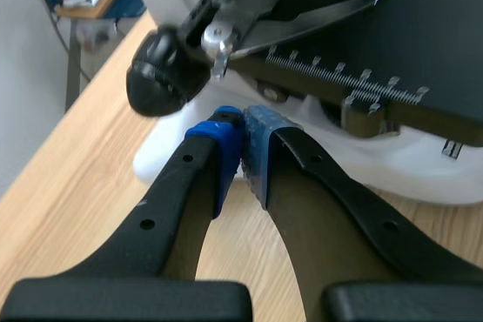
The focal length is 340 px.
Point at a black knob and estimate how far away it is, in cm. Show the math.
Pixel: (164, 76)
Edges: (137, 51), (185, 102)
Span in pixels = sqrt((185 - 137)**2 + (102 - 51)**2) = 70 px
Actual span ~ 4.6 cm
Depth = focal length * actual span / span in pixels = 340 * 4.6 / 70 = 22.3 cm
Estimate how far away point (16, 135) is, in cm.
121.1
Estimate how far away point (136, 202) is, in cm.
34.3
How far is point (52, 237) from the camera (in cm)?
35.5
